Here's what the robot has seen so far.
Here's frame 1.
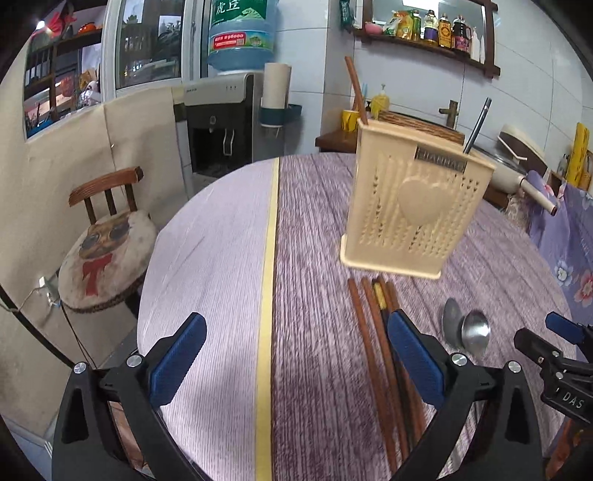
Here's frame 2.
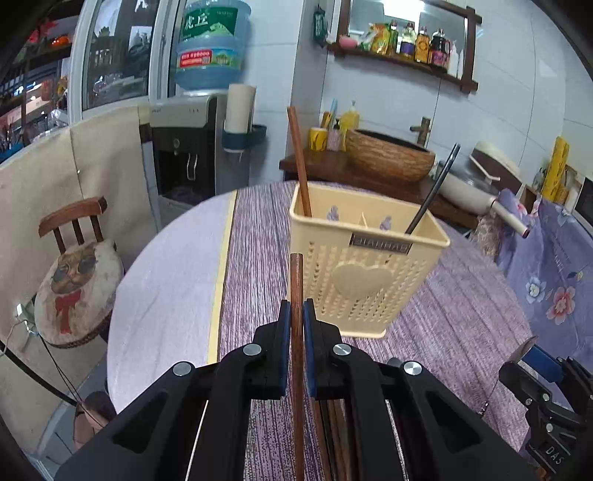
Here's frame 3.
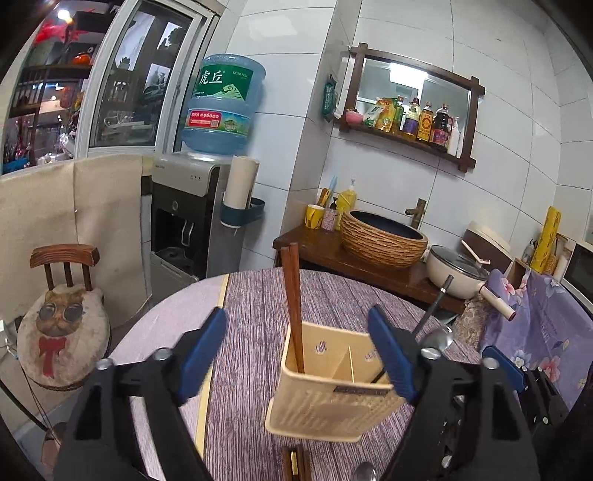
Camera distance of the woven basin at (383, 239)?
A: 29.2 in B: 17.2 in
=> A
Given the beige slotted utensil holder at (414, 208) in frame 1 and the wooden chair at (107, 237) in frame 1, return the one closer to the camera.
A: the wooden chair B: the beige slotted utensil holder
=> B
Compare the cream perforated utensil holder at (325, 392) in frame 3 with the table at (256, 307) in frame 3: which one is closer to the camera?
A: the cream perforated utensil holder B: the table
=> A
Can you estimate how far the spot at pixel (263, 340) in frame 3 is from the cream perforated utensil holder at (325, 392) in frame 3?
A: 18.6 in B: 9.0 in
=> B
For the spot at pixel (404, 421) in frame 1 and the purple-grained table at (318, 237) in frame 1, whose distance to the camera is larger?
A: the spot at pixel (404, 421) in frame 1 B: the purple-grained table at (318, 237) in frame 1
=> B
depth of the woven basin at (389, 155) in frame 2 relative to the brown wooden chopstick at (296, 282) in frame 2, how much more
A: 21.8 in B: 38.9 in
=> A
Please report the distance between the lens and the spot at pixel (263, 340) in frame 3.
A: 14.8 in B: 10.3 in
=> A
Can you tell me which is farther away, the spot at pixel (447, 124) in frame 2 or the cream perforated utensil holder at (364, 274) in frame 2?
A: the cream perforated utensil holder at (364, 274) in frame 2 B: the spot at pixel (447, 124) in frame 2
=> B
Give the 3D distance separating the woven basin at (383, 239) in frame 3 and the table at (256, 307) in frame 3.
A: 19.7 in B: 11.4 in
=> A
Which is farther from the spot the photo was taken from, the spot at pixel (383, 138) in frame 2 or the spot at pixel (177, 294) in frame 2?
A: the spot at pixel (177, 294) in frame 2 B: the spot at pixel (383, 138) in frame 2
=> B
